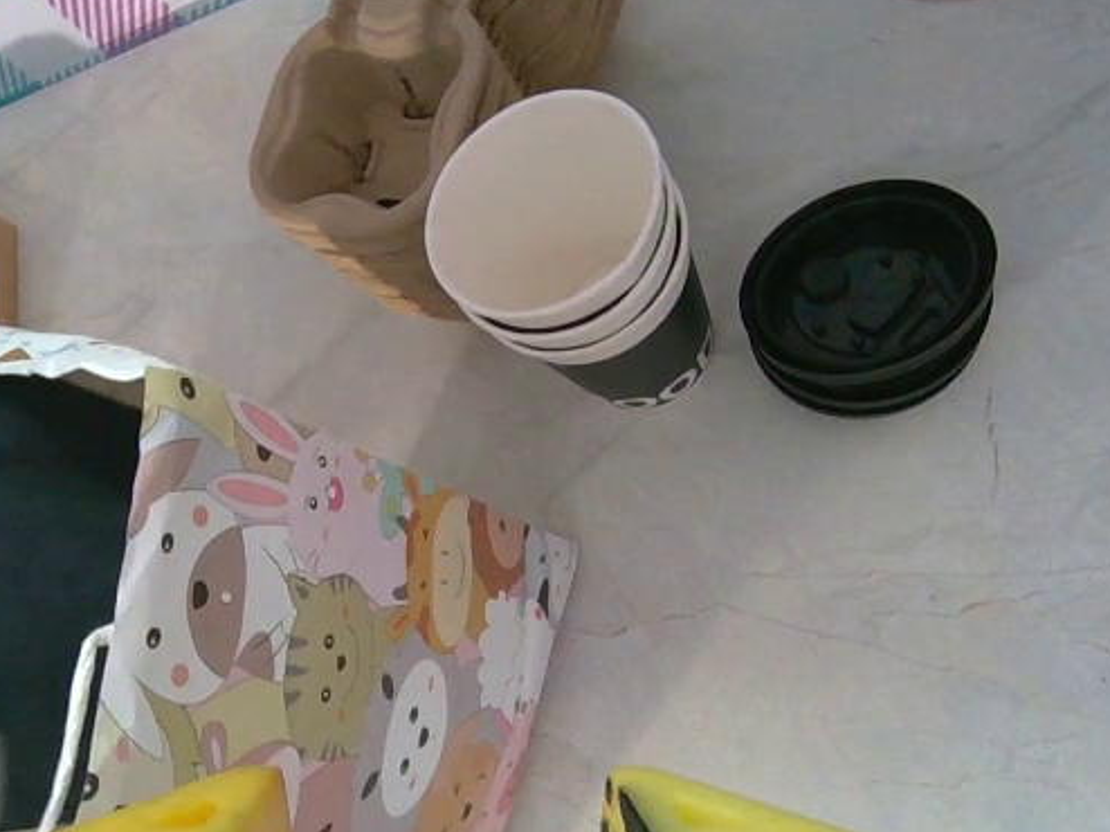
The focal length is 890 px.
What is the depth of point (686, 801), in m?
0.081
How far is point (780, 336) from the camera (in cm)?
36.0
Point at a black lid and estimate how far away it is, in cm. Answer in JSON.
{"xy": [868, 295], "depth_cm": 35.3}
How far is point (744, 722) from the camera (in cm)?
36.8
